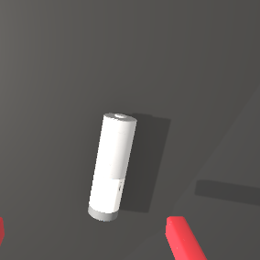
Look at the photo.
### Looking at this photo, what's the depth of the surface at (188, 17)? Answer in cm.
About 19.9 centimeters.

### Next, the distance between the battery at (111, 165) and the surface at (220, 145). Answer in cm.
About 8.3 centimeters.

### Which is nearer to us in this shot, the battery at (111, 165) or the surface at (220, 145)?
The battery at (111, 165).

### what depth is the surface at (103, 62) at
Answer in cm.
About 19.5 centimeters.

